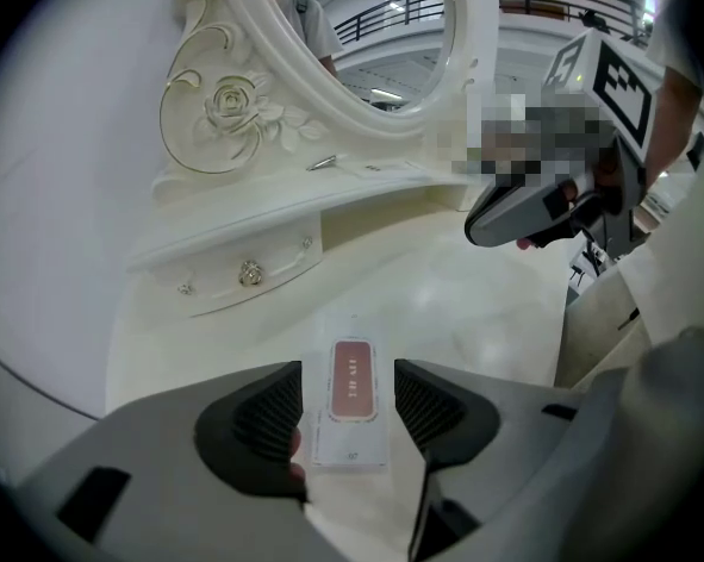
the spot at 509,282/the flat sachet @ 350,411 farther from lens = spot at 509,282
the spot at 419,170/the spot at 326,361 farther from lens = spot at 419,170
the spot at 354,276/the spot at 381,210 farther from lens = spot at 381,210
the spot at 309,437/the spot at 184,279 farther from lens = spot at 184,279
